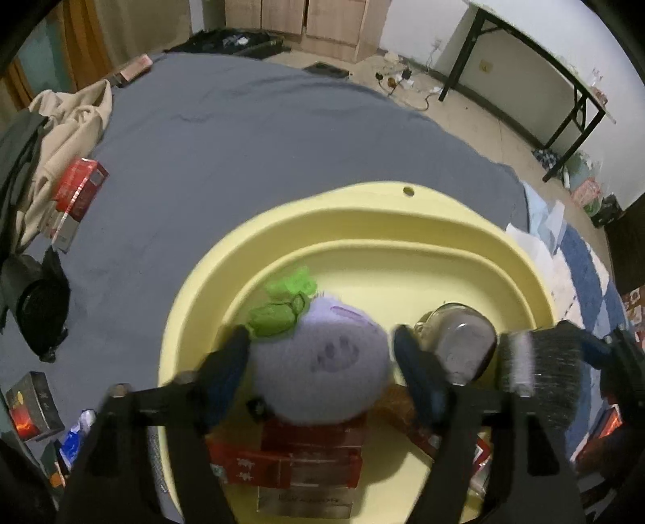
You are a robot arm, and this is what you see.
State how much farther from the camera the surface at 152,94 is than the surface at 428,275. Reply in plain English.
=> The front-to-back separation from the surface at 428,275 back to the surface at 152,94 is 4.8 centimeters.
State how much farther from the camera the surface at 194,90 is than the surface at 221,334. Reply in plain English.
=> The front-to-back separation from the surface at 221,334 back to the surface at 194,90 is 8.0 centimeters.
State how much farther from the camera the surface at 468,84 is than the surface at 204,304. Reply in plain English.
=> The front-to-back separation from the surface at 204,304 back to the surface at 468,84 is 108.7 centimeters.
